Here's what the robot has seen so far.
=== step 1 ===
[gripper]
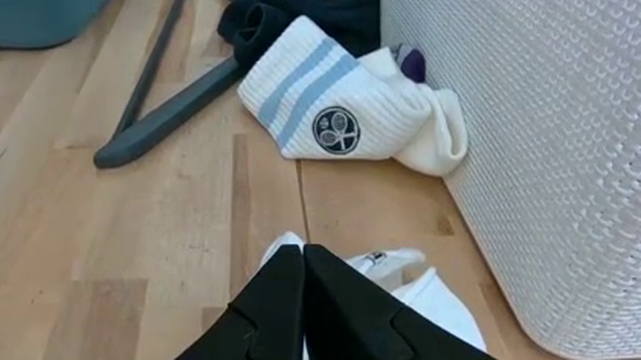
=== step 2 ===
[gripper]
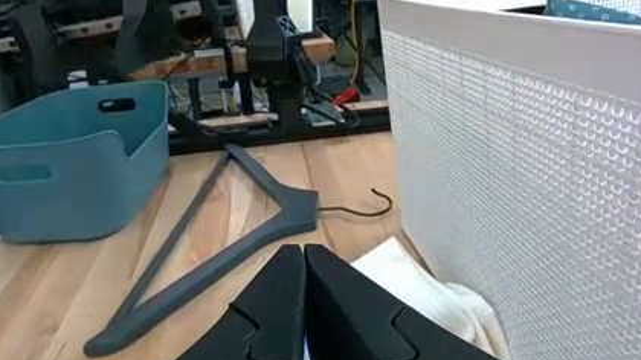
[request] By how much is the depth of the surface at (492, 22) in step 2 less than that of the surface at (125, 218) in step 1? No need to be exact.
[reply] 6 centimeters
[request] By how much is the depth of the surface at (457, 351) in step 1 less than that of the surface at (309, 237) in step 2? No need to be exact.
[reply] 44 centimeters
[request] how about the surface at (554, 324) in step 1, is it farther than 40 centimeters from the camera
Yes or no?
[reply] No
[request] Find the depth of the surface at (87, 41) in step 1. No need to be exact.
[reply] 48 centimeters
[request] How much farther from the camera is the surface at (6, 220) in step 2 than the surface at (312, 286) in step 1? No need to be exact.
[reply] 41 centimeters
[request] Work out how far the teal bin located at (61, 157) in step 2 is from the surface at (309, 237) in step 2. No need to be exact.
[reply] 26 centimeters
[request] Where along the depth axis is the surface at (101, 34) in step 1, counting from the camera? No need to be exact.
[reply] 50 centimeters
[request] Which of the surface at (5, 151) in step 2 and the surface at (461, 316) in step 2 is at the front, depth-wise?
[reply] The surface at (461, 316) in step 2
